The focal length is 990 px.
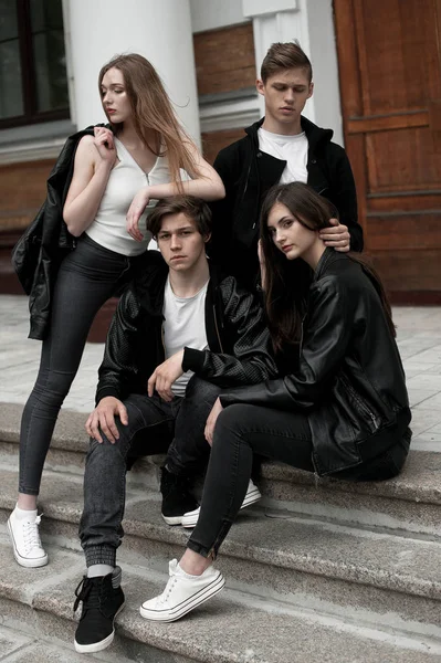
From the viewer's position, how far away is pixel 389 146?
6645 millimetres

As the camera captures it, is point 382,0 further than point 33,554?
Yes

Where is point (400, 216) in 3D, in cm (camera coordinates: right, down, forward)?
(122, -78, 670)

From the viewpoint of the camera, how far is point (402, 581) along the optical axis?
3074 mm

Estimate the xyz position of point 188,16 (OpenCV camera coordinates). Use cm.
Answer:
(-21, -209, 655)

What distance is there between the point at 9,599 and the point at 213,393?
1.13m

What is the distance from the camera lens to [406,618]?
10.3 feet

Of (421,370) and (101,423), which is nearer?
(101,423)

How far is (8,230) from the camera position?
29.4 ft

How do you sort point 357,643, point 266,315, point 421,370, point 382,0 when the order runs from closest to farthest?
1. point 357,643
2. point 266,315
3. point 421,370
4. point 382,0

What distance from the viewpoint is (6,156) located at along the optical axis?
29.1 feet

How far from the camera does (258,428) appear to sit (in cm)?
321

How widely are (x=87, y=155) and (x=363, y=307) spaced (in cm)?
115

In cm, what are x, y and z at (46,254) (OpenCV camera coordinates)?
(-64, -28, 365)

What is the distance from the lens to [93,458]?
11.4 feet

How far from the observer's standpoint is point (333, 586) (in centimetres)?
327

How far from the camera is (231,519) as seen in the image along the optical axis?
3.16 m

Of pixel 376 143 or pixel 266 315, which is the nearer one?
pixel 266 315

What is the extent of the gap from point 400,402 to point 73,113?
555 cm

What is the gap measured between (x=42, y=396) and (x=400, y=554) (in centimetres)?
145

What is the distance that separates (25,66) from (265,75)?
5.91m

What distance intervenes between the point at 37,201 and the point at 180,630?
6.15m

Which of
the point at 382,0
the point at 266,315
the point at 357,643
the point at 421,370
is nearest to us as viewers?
the point at 357,643
